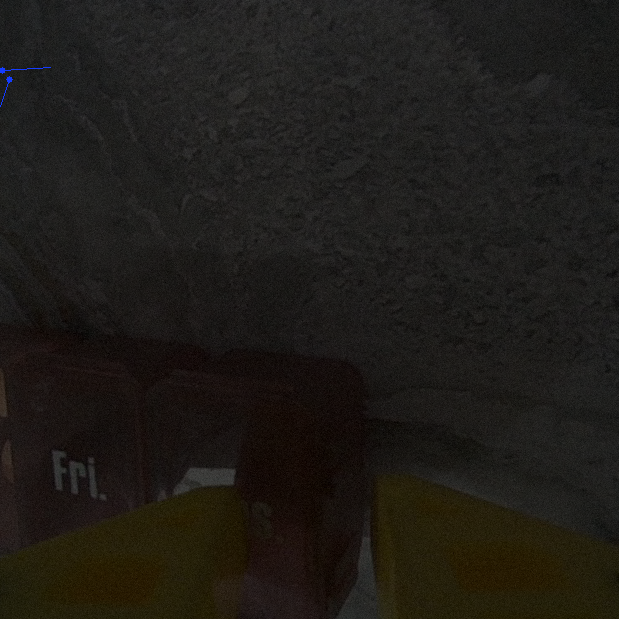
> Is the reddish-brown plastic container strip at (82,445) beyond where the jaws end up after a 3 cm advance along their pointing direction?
no
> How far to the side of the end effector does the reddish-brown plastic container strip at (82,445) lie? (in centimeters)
3.6 to the left
